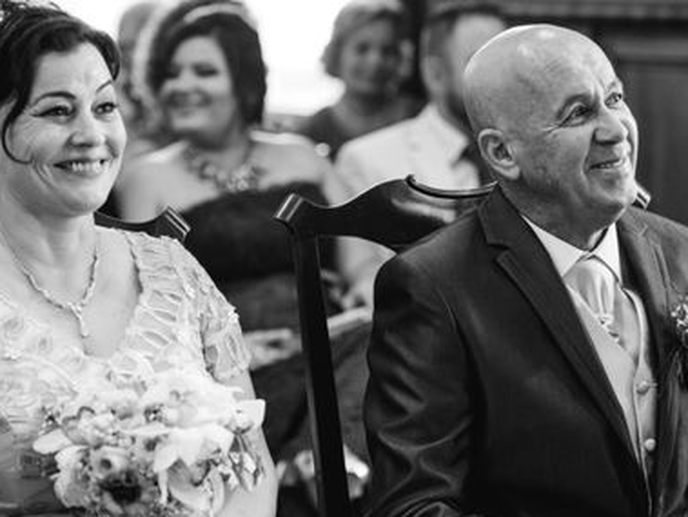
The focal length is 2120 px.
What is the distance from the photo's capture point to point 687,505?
3.06 metres

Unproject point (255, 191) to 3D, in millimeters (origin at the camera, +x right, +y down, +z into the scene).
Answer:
(-214, -162, 5112)

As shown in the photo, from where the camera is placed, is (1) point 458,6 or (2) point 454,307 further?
(1) point 458,6

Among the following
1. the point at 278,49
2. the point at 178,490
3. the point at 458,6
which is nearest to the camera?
the point at 178,490

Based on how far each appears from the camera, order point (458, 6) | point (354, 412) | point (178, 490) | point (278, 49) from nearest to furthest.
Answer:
point (178, 490) < point (354, 412) < point (458, 6) < point (278, 49)

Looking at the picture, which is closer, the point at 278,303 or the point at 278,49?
the point at 278,303

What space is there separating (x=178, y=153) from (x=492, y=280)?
2.34m

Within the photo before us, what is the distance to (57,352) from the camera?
2.92m

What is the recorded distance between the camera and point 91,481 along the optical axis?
8.52ft

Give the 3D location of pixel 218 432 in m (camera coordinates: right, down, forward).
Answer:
(-0.16, 0.22, 2.62)

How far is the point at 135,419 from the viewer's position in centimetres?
261

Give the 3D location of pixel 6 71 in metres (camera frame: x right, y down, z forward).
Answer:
(-0.47, -0.26, 2.95)

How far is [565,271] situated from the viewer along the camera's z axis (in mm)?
3028

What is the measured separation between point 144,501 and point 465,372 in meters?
0.56

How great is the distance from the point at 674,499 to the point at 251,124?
249cm

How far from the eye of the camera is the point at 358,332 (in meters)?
4.29

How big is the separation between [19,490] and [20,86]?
560 millimetres

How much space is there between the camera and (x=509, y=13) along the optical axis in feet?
24.5

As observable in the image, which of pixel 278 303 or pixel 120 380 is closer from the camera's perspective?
pixel 120 380

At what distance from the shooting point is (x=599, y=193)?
9.79 feet

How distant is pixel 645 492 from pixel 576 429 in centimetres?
14

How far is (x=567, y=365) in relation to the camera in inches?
116

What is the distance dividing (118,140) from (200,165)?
7.23ft
